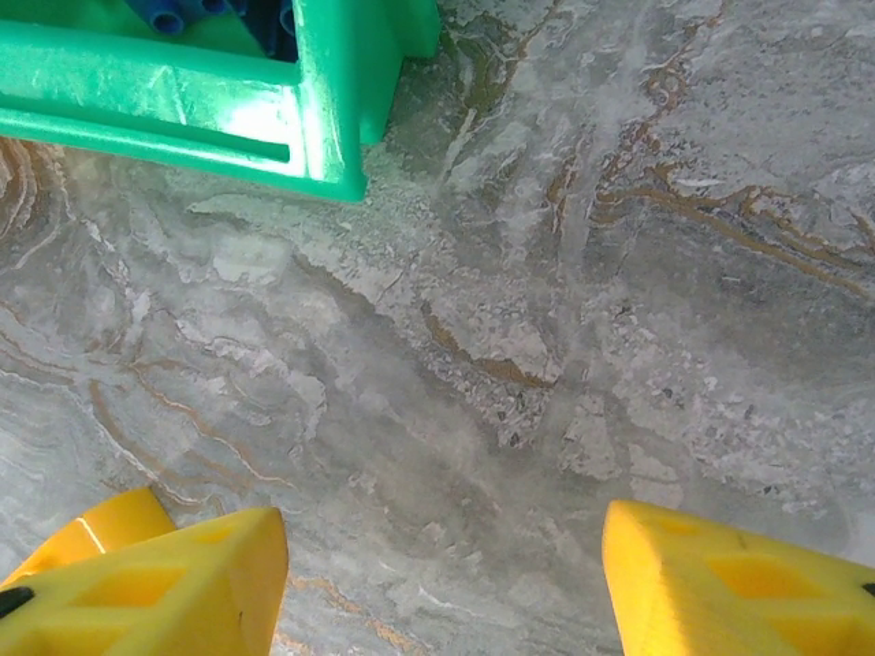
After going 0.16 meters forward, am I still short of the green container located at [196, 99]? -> No
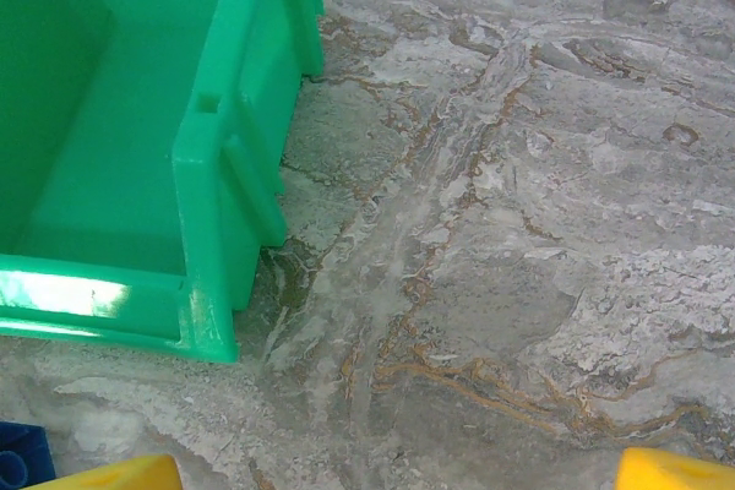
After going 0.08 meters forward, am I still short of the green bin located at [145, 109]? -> Yes
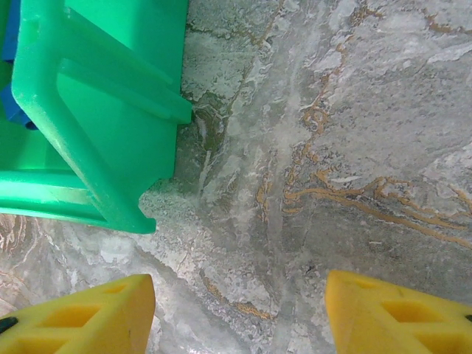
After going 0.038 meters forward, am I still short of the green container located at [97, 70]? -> No
